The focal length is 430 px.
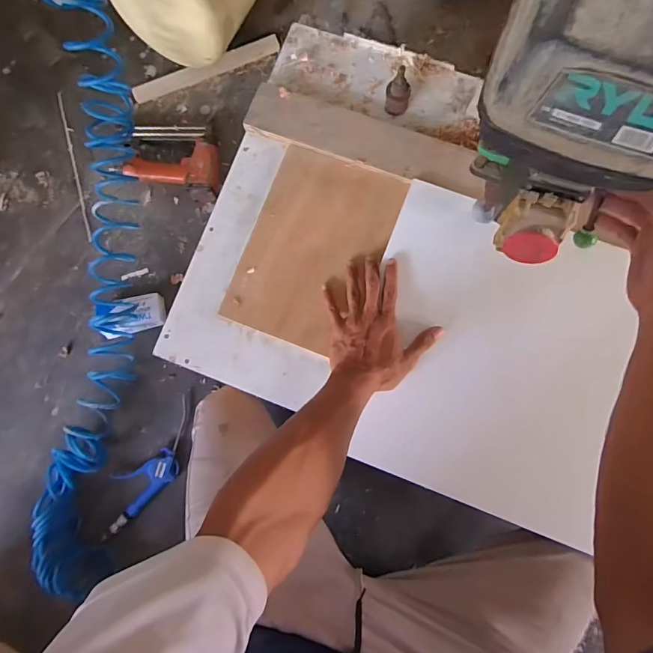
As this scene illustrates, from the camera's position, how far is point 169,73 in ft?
3.029

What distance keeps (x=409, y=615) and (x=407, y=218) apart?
1.713ft

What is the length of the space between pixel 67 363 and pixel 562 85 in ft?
3.021

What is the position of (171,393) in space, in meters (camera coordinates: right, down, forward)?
(-0.299, 0.130, 0.829)

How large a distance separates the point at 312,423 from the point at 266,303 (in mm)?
245

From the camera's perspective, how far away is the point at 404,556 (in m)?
0.776

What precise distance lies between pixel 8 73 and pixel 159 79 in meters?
0.325

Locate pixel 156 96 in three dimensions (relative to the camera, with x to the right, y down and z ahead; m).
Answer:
(-0.365, -0.495, 0.921)

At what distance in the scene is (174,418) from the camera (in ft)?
2.695

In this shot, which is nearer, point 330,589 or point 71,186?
point 330,589

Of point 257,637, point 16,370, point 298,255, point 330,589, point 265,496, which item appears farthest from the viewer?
point 16,370

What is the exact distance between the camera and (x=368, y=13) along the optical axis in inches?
36.00

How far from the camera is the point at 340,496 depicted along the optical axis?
79.0cm

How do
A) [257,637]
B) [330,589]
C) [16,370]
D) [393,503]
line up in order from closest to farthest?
[257,637] < [330,589] < [393,503] < [16,370]

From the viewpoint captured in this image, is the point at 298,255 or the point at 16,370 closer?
the point at 298,255

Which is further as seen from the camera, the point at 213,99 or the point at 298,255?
the point at 213,99

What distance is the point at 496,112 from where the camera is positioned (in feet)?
0.937

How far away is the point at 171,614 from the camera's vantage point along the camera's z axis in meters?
0.239

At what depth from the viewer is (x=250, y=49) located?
92.5 cm

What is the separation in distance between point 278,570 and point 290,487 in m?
0.059

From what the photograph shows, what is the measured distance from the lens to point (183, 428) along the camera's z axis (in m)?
0.816

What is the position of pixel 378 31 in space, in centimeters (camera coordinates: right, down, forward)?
(11.0, -62.2, 90.5)

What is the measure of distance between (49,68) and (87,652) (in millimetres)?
1135
